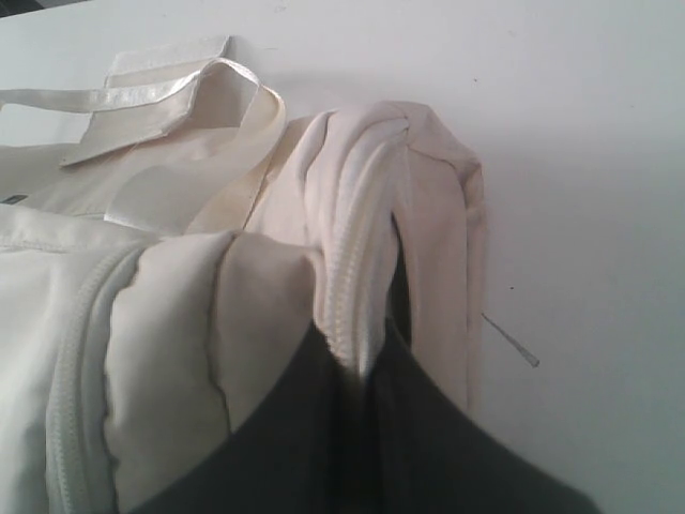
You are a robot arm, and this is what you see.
Question: Estimate the distance from the camera to the surface at (665,323).
[A] 25.8 cm
[B] 15.5 cm
Answer: [A] 25.8 cm

Question: Estimate the true distance between the surface at (665,323) and the surface at (644,490).
[A] 12.7 cm
[B] 34.6 cm
[C] 7.7 cm
[D] 21.0 cm
Answer: [C] 7.7 cm

Question: Please report the distance between the lens and the surface at (608,280).
[A] 40.7 cm
[B] 18.2 cm
[C] 60.9 cm
[D] 27.3 cm
Answer: [D] 27.3 cm

Question: How far is the surface at (217,55) from where the picture was taken?
[A] 92.3 cm
[B] 42.3 cm
Answer: [B] 42.3 cm

Question: How much distance separates the camera from the surface at (644,490)?
[A] 23.7 cm
[B] 12.5 cm
Answer: [A] 23.7 cm

Question: Give the depth of the surface at (584,451) relative to the camera.
[A] 35.2 cm
[B] 12.6 cm
[C] 17.7 cm
[D] 25.0 cm
Answer: [D] 25.0 cm

Question: Please estimate how far the surface at (552,365) lies from the surface at (217,55).
[A] 144.4 cm
[B] 69.1 cm
[C] 33.1 cm
Answer: [C] 33.1 cm

Question: When you look at this picture and think about how far things are from the camera, which would you say is nearer, the surface at (552,365) or the surface at (430,69)?
[A] the surface at (430,69)
[B] the surface at (552,365)
Answer: [B] the surface at (552,365)

